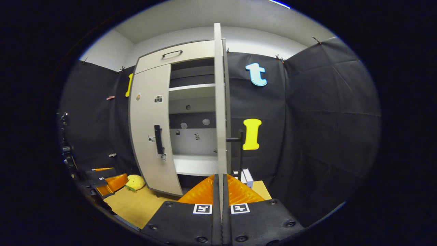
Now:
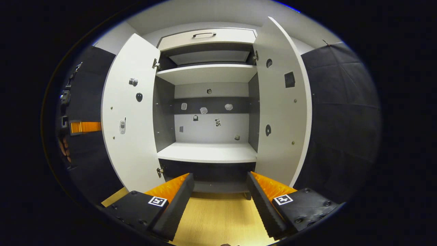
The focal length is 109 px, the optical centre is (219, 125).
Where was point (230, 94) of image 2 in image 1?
[208, 109]
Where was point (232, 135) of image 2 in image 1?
[211, 148]
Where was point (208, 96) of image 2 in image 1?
[187, 112]
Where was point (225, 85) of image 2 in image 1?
[202, 101]
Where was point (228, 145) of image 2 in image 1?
[206, 157]
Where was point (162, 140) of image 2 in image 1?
hidden
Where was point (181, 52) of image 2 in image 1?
hidden
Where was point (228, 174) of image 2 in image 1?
hidden
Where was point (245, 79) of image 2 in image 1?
hidden
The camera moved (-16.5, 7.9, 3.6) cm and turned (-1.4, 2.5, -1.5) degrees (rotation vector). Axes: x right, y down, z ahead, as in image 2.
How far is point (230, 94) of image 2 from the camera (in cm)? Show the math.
In image 1: (208, 109)
Lens distortion: too large to triangulate
Depth ~ 62.6 cm
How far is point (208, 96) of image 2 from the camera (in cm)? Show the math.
In image 1: (187, 112)
Lens distortion: too large to triangulate
Depth ~ 63.5 cm
